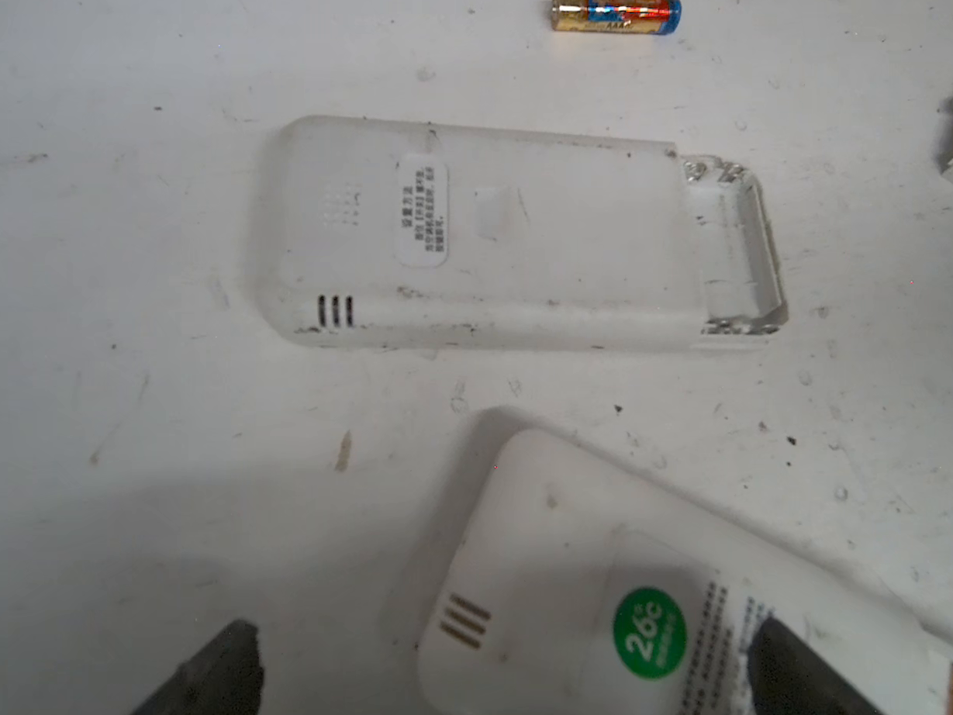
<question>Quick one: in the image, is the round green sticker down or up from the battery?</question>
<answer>down</answer>
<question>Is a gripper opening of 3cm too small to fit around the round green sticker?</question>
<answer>no</answer>
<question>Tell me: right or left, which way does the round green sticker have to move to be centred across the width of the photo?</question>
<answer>left</answer>
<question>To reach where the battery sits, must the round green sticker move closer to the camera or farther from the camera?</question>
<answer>farther</answer>
